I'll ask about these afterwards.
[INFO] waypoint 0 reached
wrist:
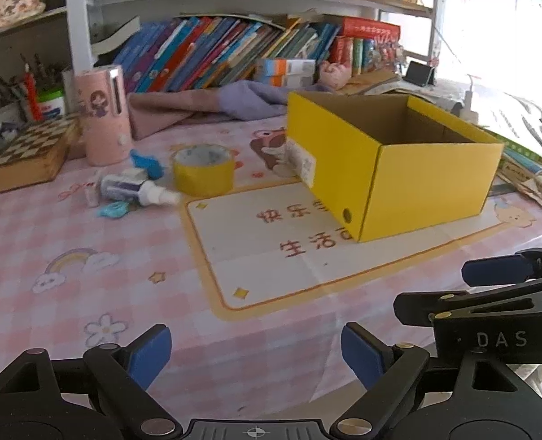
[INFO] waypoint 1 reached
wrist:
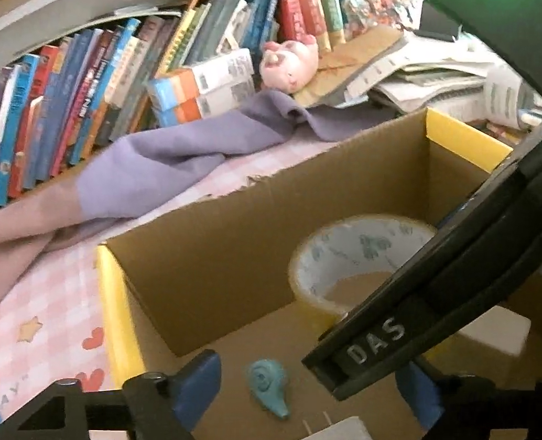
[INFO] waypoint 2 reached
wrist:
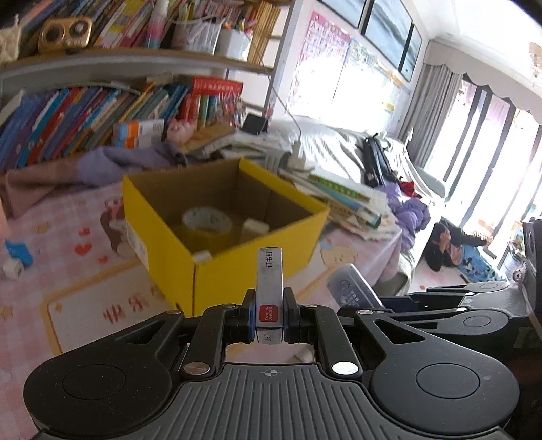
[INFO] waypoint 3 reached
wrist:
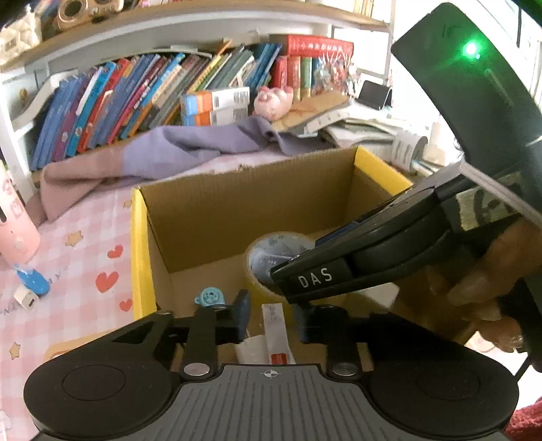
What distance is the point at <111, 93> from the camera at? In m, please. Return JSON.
{"answer_m": 0.400}

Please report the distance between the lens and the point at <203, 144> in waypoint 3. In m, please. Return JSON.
{"answer_m": 0.463}

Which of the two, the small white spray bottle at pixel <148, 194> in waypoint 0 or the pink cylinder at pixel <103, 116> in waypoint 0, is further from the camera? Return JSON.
{"answer": "pink cylinder"}

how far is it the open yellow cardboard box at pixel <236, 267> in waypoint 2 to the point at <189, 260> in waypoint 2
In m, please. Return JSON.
{"answer_m": 0.059}

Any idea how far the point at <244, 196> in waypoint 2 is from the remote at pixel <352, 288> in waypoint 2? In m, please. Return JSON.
{"answer_m": 0.333}

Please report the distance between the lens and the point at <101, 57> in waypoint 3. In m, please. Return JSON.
{"answer_m": 0.442}

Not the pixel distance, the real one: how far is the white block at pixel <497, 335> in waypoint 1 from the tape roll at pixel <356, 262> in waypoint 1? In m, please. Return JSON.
{"answer_m": 0.098}

